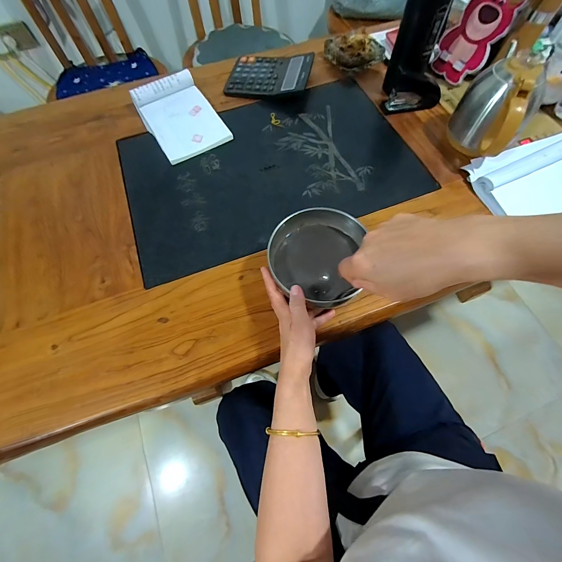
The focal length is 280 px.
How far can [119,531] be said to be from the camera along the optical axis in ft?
2.997

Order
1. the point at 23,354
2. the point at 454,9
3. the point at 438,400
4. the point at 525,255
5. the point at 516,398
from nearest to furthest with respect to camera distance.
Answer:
the point at 525,255
the point at 23,354
the point at 438,400
the point at 454,9
the point at 516,398

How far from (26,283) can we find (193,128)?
18.16 inches

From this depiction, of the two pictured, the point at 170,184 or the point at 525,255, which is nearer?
the point at 525,255

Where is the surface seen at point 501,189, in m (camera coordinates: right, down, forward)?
(0.540, -0.223, 0.690)

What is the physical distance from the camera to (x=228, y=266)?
1.683 feet

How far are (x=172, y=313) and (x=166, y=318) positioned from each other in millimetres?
12

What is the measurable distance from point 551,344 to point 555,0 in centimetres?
108.2

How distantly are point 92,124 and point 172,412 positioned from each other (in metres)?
0.956

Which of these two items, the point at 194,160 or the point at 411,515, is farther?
the point at 194,160

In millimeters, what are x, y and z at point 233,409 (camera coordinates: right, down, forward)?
(-99, 271, 591)

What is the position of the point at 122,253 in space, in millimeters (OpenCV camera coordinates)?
(-292, -51, 518)

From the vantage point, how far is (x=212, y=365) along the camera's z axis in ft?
1.431

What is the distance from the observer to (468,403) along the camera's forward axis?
1087mm

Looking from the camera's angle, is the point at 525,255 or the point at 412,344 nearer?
the point at 525,255

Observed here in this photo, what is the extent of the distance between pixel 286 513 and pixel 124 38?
1600mm

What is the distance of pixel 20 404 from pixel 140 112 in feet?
2.064

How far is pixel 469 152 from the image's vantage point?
1.923 ft

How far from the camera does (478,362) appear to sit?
3.645 ft

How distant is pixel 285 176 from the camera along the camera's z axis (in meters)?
0.606

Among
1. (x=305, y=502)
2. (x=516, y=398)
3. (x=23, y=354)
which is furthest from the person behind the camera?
(x=516, y=398)

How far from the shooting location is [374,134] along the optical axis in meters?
0.690

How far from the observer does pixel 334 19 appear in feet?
4.203
